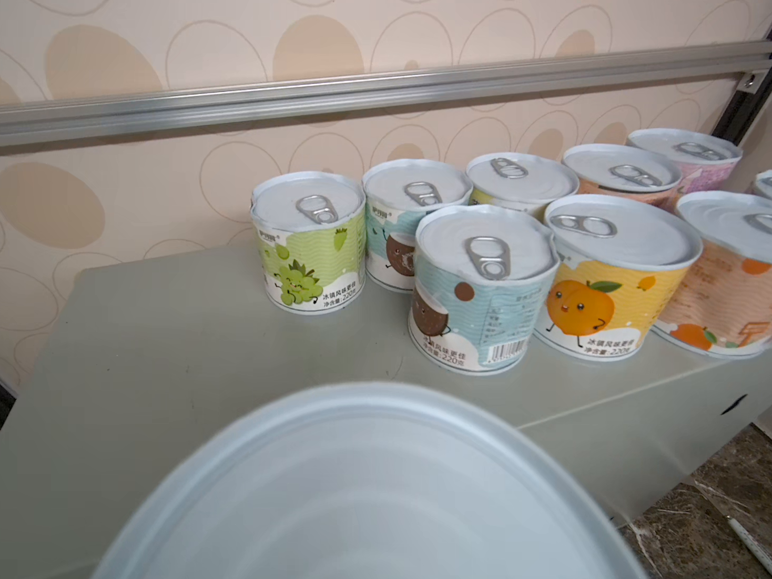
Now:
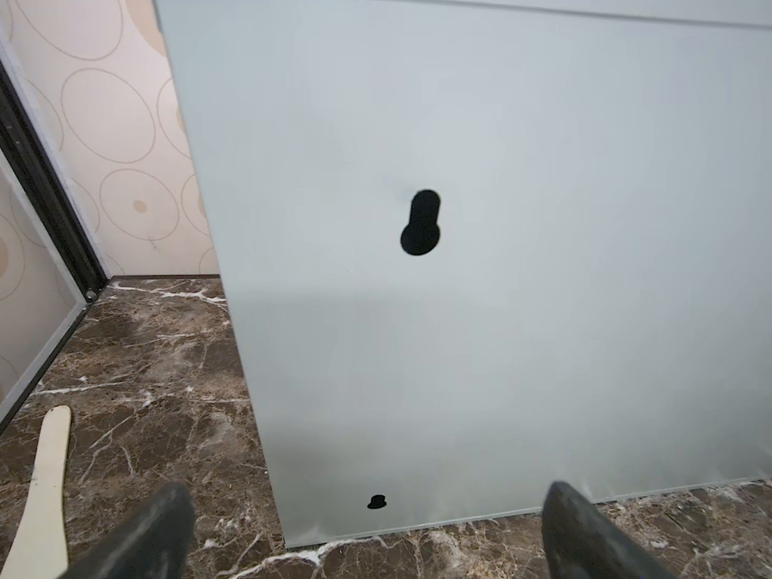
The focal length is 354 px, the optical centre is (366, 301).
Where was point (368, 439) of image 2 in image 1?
out of view
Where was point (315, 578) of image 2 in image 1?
out of view
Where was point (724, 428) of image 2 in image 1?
hidden
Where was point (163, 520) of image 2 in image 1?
on the gripper
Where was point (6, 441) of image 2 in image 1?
out of view
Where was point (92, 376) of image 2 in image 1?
hidden
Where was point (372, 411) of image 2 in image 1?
out of view
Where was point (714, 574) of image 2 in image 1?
out of view
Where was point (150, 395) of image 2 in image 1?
hidden
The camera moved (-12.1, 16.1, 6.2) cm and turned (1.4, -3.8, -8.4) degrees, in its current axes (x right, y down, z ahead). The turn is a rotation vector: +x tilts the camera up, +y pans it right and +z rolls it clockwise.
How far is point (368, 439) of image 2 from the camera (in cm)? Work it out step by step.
In image 1: out of view, so can't triangulate
Depth ≈ 20.9 cm
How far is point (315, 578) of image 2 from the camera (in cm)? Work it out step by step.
In image 1: out of view, so can't triangulate
Depth ≈ 28.3 cm
